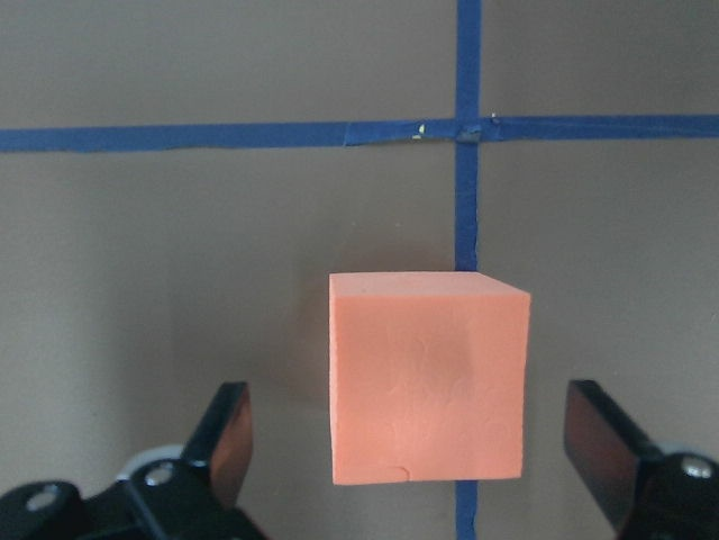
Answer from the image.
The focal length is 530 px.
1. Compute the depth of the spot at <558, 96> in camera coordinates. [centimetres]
21.7
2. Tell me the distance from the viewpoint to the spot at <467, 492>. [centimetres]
23.3
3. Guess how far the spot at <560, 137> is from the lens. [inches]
8.6
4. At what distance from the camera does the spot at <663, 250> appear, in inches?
9.0
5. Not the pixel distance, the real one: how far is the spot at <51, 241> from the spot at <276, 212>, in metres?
0.090
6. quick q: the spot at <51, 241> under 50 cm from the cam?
Yes
